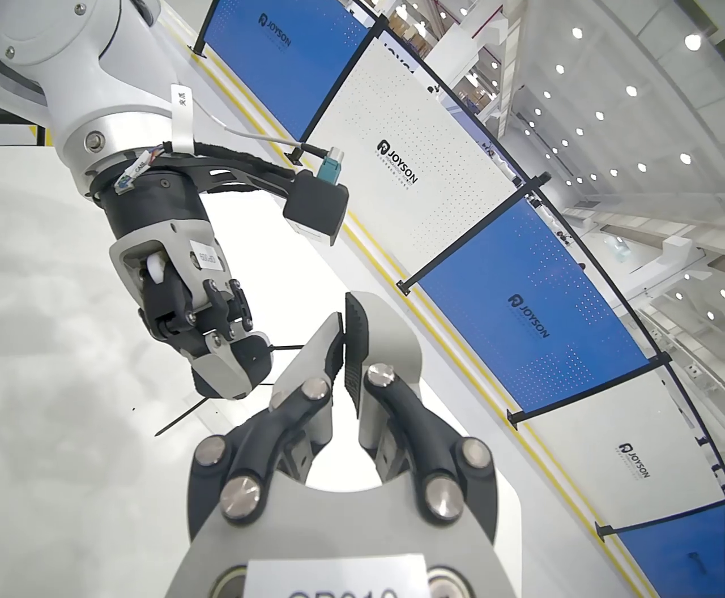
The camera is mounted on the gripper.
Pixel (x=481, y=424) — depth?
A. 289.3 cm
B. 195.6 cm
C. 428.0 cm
B
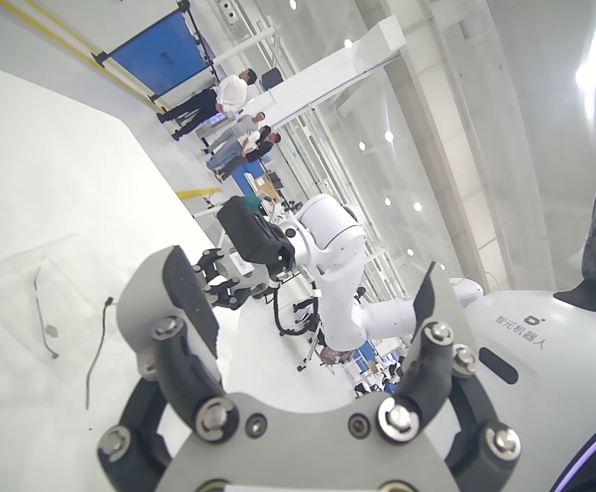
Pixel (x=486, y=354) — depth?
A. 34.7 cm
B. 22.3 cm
A
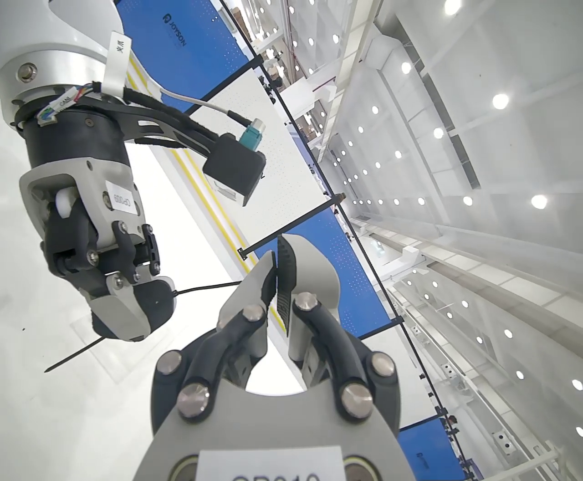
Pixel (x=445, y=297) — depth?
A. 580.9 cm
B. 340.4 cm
A
